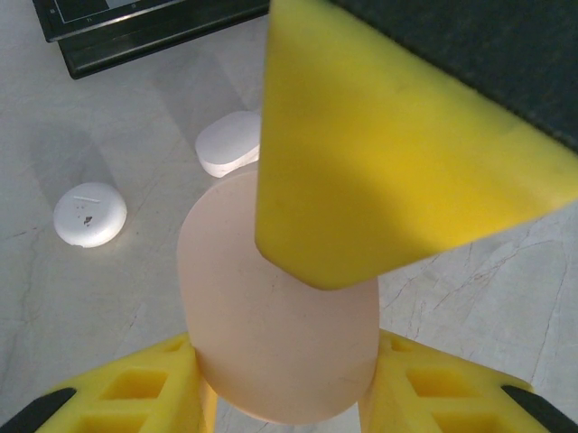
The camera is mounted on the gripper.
how wide the round white case seen at column 89, row 214 is? I need it in metres. Digits only.
=> 0.048
How far is the white oval case seen at column 227, row 142 located from the pale pink pebble-shaped charging case seen at column 275, row 316? I need it in metres. Digits only.
=> 0.215
Work out how far the pale pink pebble-shaped charging case seen at column 275, row 316 is from the camera's viewpoint. I need it in metres. Digits only.
=> 0.070
